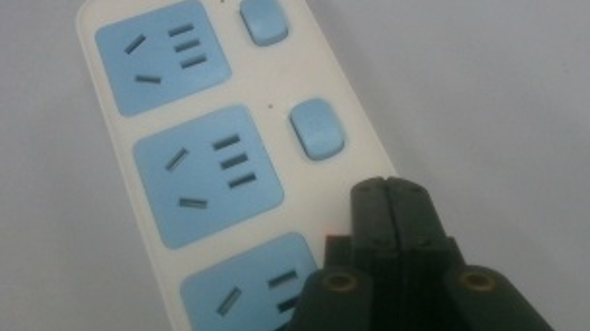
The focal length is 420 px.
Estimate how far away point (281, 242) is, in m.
0.112
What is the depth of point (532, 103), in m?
0.164
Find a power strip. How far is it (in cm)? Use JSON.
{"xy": [246, 142], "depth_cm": 12.1}
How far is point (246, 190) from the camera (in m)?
0.116
